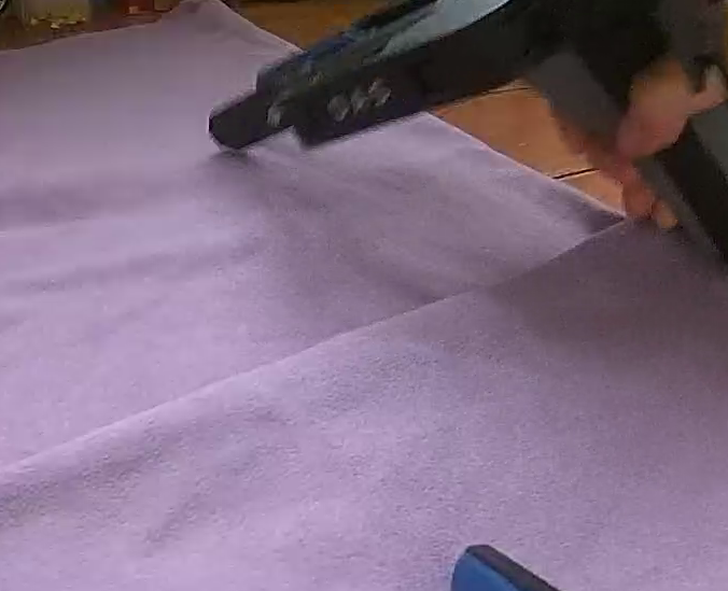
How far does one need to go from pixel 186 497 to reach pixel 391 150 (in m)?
0.211

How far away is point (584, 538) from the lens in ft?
0.564

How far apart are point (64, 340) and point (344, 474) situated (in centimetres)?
8.8

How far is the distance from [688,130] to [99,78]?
0.919 feet

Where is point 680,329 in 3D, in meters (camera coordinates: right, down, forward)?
(0.101, 0.009, 0.243)

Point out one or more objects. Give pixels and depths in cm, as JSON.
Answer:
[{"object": "soft rectangular cloth", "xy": [2, 272], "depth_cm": 23.0}]

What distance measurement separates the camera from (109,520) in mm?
155

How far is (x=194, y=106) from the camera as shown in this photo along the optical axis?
356 millimetres

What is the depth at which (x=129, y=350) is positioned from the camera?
0.688 ft

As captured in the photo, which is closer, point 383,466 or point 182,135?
point 383,466

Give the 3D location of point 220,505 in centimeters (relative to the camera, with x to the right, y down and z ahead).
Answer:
(-3.0, 4.4, 16.4)

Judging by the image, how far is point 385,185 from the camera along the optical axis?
31.3 cm

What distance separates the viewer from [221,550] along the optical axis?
0.155 metres

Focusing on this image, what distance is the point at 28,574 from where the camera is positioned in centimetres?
14.0

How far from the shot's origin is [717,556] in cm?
17.1

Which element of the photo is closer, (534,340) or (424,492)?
(424,492)

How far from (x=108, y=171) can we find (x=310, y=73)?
0.088 metres

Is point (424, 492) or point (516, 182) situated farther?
point (516, 182)
